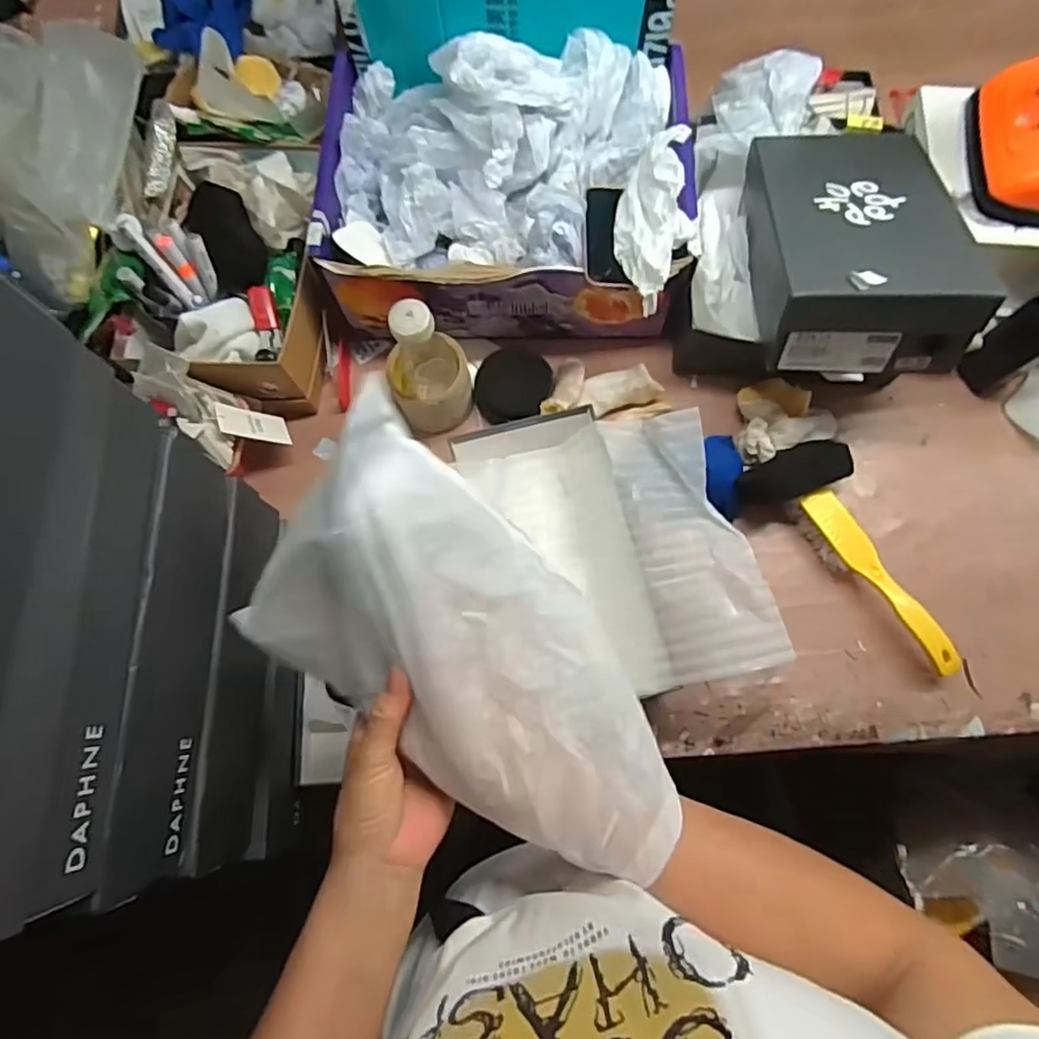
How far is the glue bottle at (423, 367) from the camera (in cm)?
65.1
